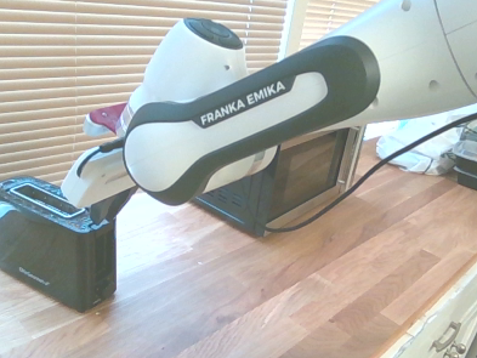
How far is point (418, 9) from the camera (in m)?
0.349
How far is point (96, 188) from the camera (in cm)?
57.5
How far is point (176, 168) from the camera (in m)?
0.431
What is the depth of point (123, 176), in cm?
60.6
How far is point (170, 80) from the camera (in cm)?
51.5
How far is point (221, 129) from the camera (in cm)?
40.6
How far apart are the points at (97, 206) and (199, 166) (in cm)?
30.8
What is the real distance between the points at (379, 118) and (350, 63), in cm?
5.6
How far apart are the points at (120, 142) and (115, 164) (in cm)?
2.6
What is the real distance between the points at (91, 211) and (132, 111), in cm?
20.5
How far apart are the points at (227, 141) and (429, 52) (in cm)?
17.0
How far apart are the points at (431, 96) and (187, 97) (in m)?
0.261
